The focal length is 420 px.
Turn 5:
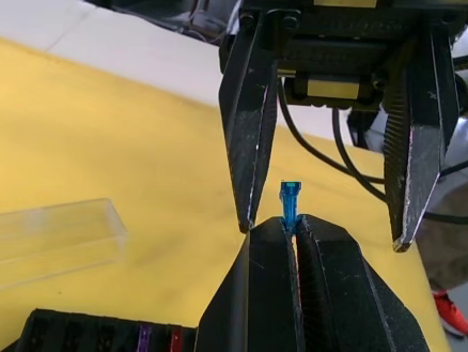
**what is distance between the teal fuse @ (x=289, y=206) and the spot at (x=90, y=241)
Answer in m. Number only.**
0.215

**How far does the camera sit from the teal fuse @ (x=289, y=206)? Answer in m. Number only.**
0.108

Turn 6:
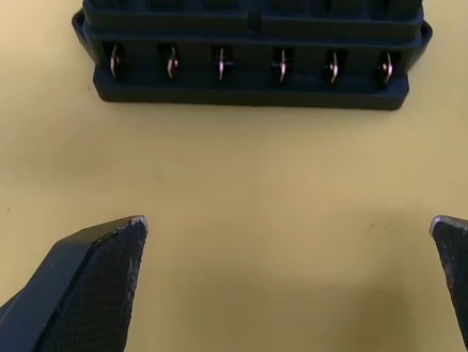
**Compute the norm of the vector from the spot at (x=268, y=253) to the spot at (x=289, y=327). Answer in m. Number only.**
0.021

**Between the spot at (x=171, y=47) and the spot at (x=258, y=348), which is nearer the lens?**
spot at (x=258, y=348)

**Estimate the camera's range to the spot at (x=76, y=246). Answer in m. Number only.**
0.074

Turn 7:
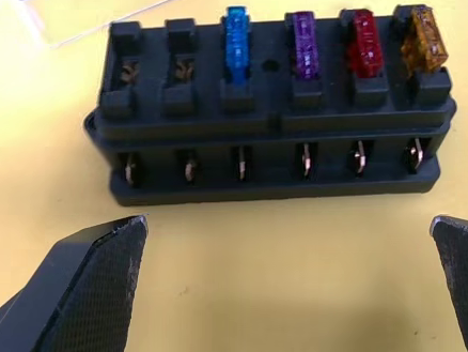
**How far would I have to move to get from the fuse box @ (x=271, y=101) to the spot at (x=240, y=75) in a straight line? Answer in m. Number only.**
0.011

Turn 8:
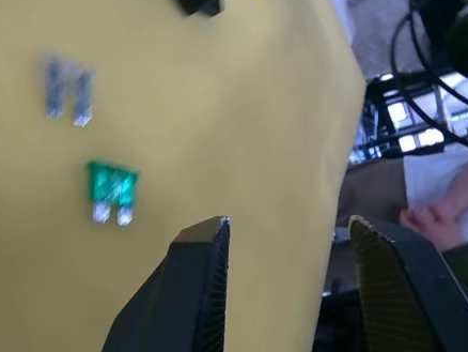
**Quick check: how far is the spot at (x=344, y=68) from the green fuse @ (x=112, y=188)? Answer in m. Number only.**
0.388

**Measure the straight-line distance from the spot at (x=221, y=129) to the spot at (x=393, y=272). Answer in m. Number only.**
0.160

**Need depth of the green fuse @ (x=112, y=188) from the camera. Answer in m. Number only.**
0.144

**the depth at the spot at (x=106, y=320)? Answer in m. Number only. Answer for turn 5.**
0.211

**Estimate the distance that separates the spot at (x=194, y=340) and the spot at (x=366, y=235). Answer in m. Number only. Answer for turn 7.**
0.055

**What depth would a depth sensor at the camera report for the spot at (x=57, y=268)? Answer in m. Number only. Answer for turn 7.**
0.069

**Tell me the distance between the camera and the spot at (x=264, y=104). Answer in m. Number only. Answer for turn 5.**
0.124

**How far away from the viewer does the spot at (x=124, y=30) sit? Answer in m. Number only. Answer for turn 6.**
0.126

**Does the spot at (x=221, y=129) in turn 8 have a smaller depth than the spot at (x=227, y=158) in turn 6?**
no

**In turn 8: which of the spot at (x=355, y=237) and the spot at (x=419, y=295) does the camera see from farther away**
spot at (x=355, y=237)

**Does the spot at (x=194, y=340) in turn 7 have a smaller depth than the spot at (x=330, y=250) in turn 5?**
no

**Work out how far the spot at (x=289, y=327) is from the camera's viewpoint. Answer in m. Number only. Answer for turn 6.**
0.110

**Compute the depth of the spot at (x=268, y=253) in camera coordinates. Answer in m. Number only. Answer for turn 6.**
0.120

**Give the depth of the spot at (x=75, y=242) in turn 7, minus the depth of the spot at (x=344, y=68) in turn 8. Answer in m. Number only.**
-0.396

